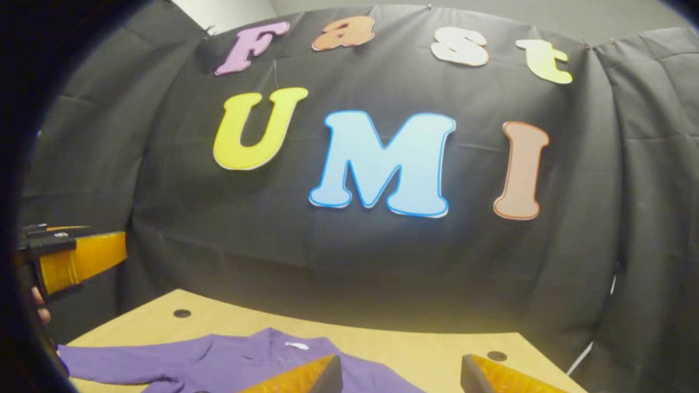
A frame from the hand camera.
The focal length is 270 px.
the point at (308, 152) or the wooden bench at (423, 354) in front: the wooden bench at (423, 354)
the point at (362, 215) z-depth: 64.2 cm
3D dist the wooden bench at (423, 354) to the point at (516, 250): 38.9 cm
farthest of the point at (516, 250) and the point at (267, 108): the point at (267, 108)
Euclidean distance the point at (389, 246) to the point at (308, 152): 35.8 cm
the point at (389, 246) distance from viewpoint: 61.9 cm
